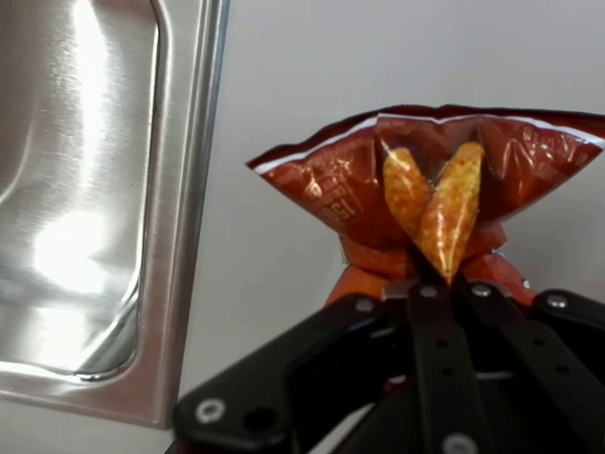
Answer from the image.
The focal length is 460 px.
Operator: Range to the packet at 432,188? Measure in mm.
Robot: 138 millimetres.
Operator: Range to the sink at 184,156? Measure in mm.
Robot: 293 millimetres.
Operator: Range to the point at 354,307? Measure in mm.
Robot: 117 millimetres.
